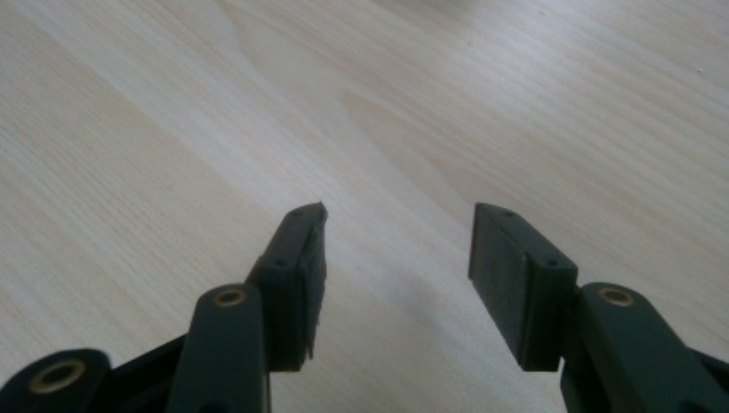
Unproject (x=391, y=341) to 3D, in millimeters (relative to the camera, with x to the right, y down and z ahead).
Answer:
(10, 49, 136)

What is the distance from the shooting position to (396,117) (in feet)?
0.560

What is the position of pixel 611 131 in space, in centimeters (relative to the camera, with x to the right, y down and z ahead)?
(11.6, -3.5, 17.4)

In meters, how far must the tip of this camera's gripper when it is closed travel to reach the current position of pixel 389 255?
0.037

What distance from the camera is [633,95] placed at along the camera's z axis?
183 millimetres

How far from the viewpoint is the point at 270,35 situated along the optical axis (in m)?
0.185

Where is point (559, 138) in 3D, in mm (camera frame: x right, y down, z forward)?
(90, -31, 171)

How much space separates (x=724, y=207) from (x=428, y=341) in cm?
14.5

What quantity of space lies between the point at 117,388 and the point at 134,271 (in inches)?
3.73

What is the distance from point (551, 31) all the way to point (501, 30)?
2.7 centimetres

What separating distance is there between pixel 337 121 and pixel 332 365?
10.1 centimetres

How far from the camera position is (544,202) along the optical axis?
0.159 m

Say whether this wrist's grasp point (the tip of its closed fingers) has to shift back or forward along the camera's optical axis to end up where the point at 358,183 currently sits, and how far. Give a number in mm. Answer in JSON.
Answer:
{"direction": "forward", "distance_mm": 45}

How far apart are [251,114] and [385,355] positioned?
116 millimetres

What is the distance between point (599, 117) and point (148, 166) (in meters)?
0.205

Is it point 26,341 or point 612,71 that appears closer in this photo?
point 26,341

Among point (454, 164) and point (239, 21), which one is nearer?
point (454, 164)

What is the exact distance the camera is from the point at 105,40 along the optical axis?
0.179m

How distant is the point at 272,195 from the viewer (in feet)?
0.505

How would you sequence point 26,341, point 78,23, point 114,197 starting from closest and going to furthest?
point 26,341
point 114,197
point 78,23

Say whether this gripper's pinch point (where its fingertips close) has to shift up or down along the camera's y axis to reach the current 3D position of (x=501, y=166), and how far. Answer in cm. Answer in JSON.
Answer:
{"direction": "up", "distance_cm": 2.4}

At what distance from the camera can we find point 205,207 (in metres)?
0.151

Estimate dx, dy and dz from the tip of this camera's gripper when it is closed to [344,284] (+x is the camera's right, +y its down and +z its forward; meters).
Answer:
(-0.016, 0.023, 0.030)

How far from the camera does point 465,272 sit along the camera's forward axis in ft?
0.480

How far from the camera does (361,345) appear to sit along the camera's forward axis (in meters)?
0.135

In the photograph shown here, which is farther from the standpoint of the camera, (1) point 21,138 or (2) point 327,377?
(1) point 21,138

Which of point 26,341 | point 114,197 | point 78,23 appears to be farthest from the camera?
point 78,23
